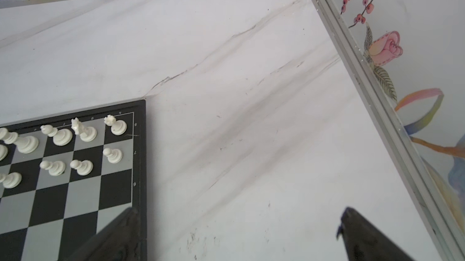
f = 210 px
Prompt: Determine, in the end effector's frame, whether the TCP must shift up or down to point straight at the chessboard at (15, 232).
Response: Down.

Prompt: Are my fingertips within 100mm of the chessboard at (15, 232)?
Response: No.

